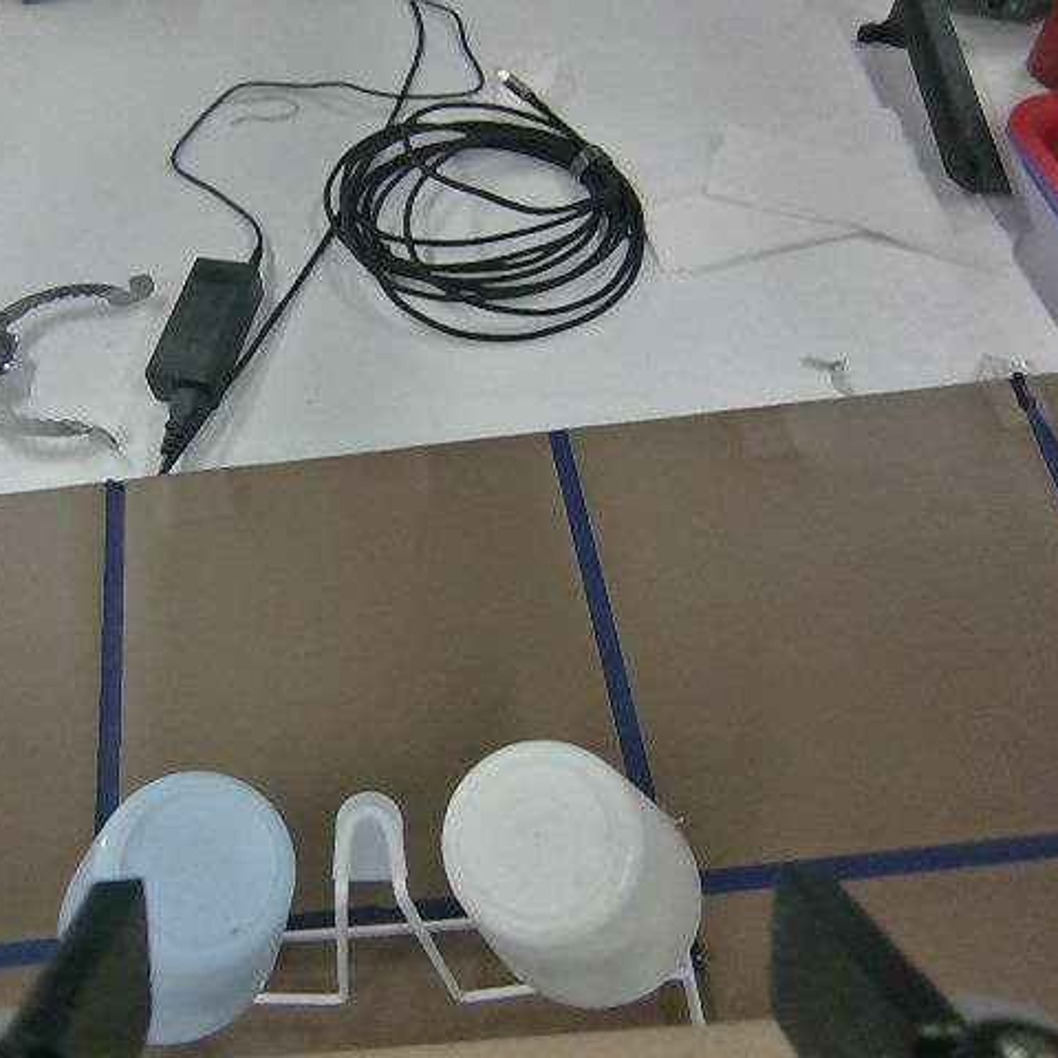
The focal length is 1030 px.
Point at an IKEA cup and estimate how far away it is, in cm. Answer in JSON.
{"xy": [567, 865], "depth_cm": 28.6}
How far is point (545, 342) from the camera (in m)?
0.669
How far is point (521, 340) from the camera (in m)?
0.671
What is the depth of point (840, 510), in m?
0.503
